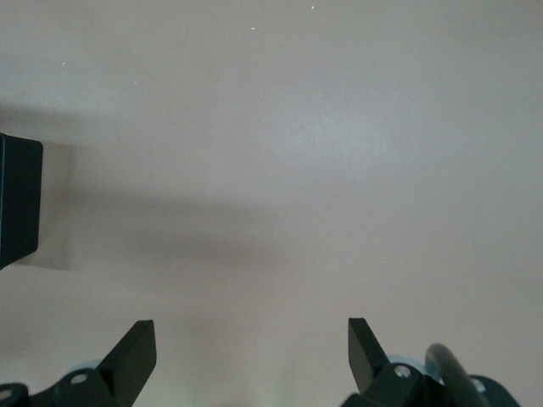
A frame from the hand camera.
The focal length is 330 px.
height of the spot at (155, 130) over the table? 0 millimetres.
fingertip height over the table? 472 millimetres.
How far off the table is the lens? 626 millimetres.
